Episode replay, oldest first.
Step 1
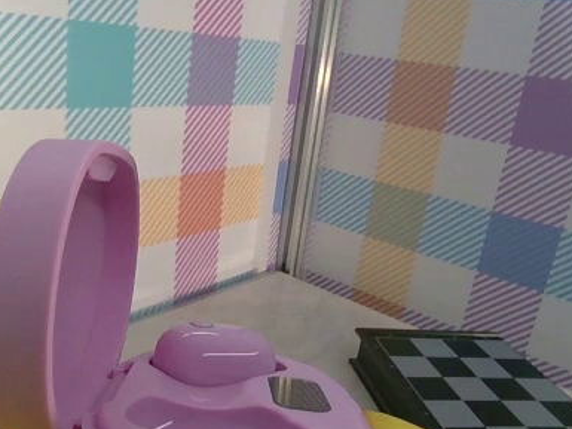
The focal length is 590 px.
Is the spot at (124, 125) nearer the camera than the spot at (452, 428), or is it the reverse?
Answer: Pretty sure it's the spot at (452, 428).
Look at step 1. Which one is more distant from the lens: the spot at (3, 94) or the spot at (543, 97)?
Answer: The spot at (543, 97) is more distant.
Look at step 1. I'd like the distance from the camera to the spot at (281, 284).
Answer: 87.9 centimetres from the camera.
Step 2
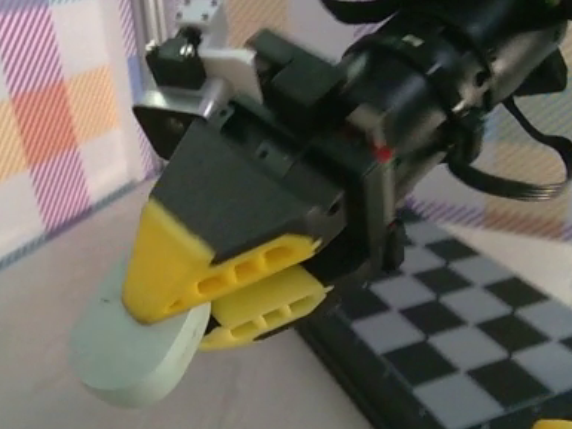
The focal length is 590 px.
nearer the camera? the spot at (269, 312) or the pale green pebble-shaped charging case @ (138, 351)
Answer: the pale green pebble-shaped charging case @ (138, 351)
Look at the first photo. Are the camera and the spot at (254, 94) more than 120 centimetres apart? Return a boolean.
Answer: False
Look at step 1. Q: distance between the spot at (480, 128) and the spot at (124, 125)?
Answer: approx 46.2 centimetres
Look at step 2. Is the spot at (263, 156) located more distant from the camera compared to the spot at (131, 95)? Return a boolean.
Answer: False
